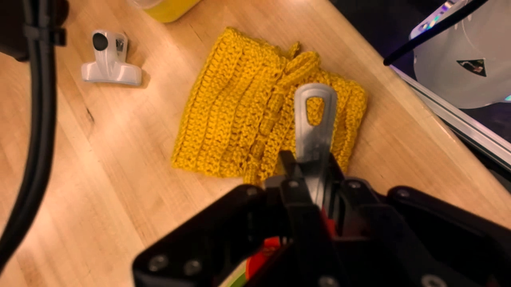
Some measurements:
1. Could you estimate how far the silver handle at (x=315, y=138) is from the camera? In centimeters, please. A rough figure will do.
around 16 centimeters
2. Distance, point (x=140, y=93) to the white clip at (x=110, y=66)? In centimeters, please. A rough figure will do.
around 5 centimeters
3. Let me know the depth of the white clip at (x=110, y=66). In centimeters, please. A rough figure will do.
around 38 centimeters
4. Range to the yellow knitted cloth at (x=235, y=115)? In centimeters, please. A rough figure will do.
around 31 centimeters
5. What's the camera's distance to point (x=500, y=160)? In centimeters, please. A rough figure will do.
around 46 centimeters
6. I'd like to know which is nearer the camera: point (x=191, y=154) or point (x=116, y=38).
point (x=191, y=154)
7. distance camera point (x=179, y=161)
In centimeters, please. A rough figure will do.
around 33 centimeters
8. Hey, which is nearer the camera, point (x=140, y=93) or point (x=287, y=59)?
point (x=287, y=59)
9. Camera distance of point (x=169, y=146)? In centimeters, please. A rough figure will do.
around 38 centimeters
